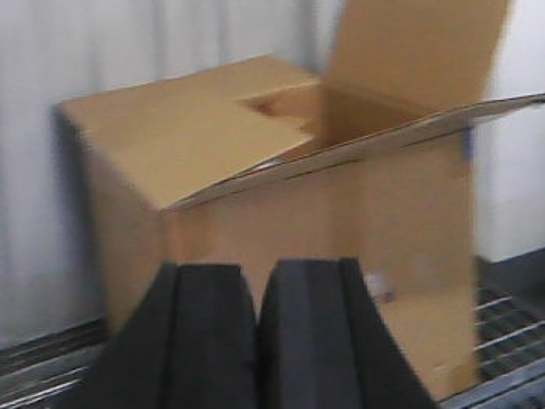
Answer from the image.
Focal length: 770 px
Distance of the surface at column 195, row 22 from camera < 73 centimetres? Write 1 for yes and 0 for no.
0
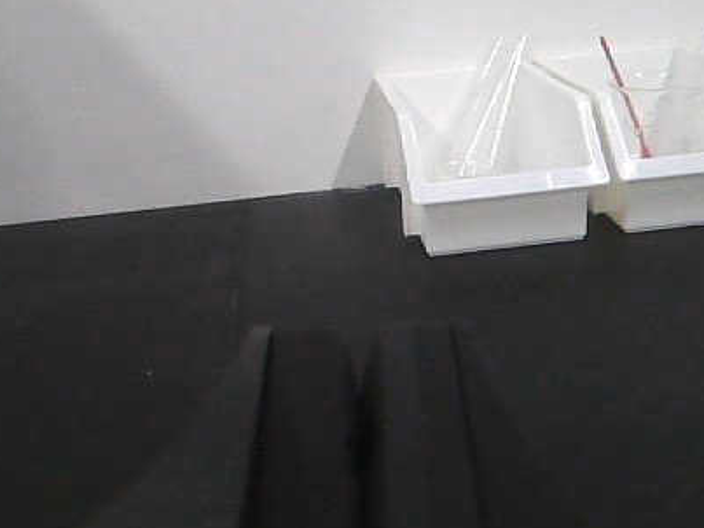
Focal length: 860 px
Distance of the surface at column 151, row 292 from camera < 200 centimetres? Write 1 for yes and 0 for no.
1
